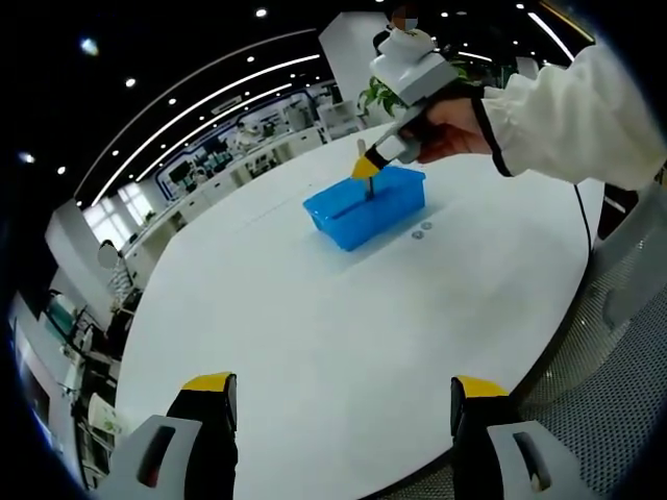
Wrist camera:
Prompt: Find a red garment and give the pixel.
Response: I don't see any red garment in this image.

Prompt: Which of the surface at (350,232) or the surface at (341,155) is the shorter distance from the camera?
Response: the surface at (350,232)

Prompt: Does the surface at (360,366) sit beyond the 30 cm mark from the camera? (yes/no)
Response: no

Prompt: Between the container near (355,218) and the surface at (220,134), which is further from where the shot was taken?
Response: the surface at (220,134)

